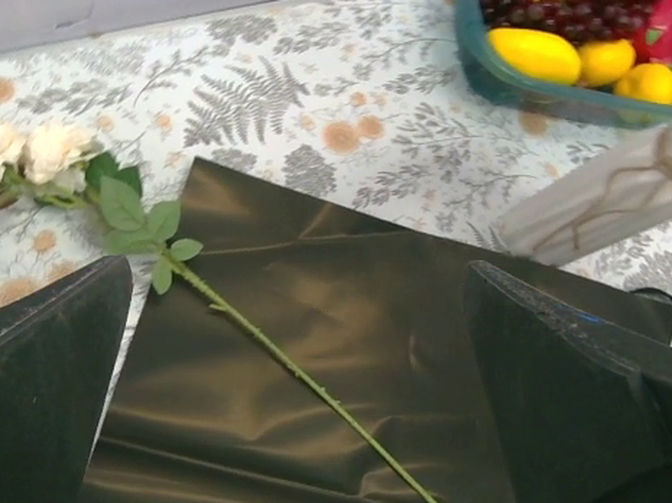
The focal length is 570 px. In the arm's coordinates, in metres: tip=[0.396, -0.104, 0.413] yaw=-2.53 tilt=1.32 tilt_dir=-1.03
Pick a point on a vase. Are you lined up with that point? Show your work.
Vase: pixel (652, 175)
Going straight down, the gripper lands at: (179, 404)
Error right in the picture ~ 0.346 m
Error up in the picture ~ 0.166 m
Picture right, in the arm's axes = (cos(yaw), sin(yaw)) = (cos(-2.53), sin(-2.53)) = (-0.819, -0.574)
Picture up, in the arm's axes = (-sin(yaw), cos(yaw)) = (0.574, -0.819)
Move = error right * picture right + error up * picture up = 0.346 * (-0.819, -0.574) + 0.166 * (0.574, -0.819) = (-0.188, -0.335) m
Goal = tip + move = (0.396, -0.104) + (-0.188, -0.335) = (0.208, -0.439) m
Distance to move = sqrt((-0.188)**2 + (-0.335)**2) = 0.384 m
Lined up (within 0.02 m)? 0.384 >= 0.02, so no
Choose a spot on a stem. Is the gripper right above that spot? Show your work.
Stem: pixel (197, 282)
Going straight down, the gripper lands at: (179, 404)
Error right in the picture ~ 0.005 m
Error up in the picture ~ 0.104 m
Picture right, in the arm's axes = (cos(yaw), sin(yaw)) = (cos(-2.53), sin(-2.53)) = (-0.819, -0.574)
Picture up, in the arm's axes = (-sin(yaw), cos(yaw)) = (0.574, -0.819)
Move = error right * picture right + error up * picture up = 0.005 * (-0.819, -0.574) + 0.104 * (0.574, -0.819) = (0.056, -0.088) m
Goal = tip + move = (0.396, -0.104) + (0.056, -0.088) = (0.452, -0.192) m
Distance to move = sqrt(0.056**2 + (-0.088)**2) = 0.104 m
Lined up (within 0.02 m)? 0.104 >= 0.02, so no
